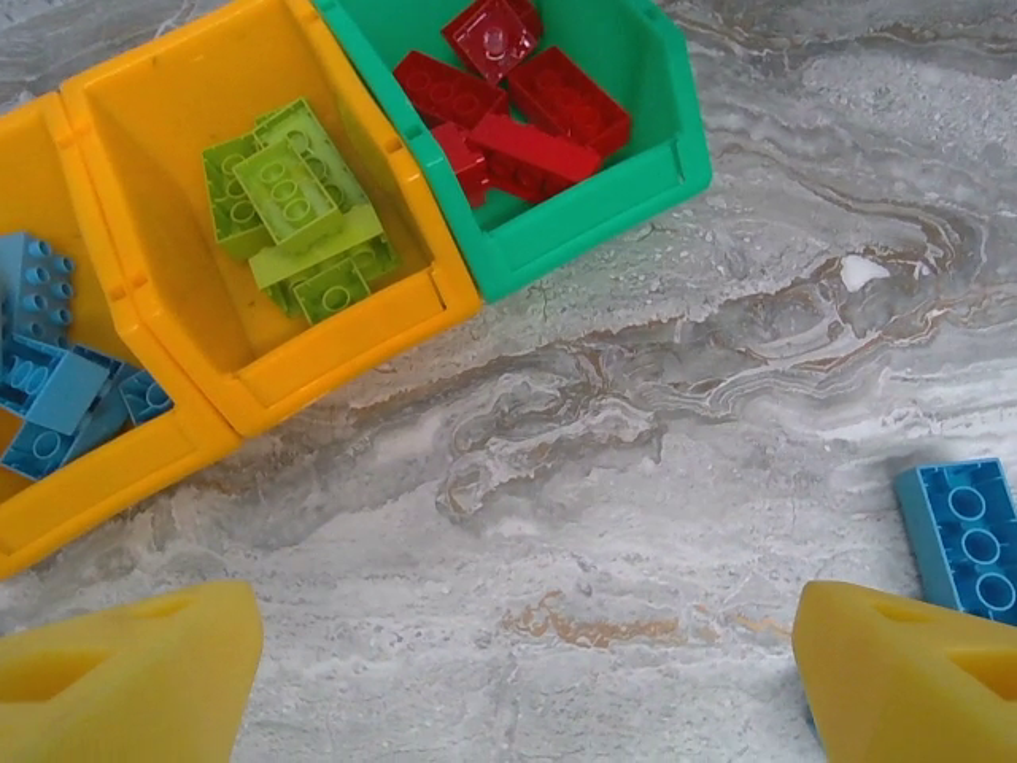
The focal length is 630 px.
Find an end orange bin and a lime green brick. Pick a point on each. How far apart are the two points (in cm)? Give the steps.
End orange bin: pixel (193, 88), depth ≈ 30.2 cm
Lime green brick: pixel (242, 234), depth ≈ 30.6 cm
Gap in the image plane ≈ 7.5 cm
Depth gap = 30.6 - 30.2 = 0.4 cm
Straight-line distance = sqrt(gap in the image plane^2 + depth gap^2) = sqrt(7.5^2 + 0.4^2) = 7.5 cm
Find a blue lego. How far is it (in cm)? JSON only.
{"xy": [955, 504], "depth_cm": 24.2}
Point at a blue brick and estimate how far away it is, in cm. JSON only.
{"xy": [146, 401], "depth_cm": 28.3}
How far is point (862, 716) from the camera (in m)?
0.076
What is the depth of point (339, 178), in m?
0.309
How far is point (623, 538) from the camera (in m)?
0.266
